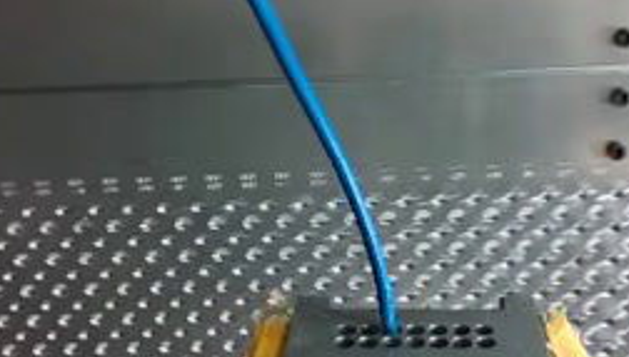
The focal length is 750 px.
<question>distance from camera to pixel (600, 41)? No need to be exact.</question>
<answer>39 cm</answer>
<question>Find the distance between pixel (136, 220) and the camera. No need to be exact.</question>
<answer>45 cm</answer>
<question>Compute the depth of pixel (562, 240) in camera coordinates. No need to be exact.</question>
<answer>42 cm</answer>
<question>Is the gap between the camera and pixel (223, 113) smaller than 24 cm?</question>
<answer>No</answer>
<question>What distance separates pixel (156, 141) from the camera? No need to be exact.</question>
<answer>44 cm</answer>
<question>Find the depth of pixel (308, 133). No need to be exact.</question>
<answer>42 cm</answer>
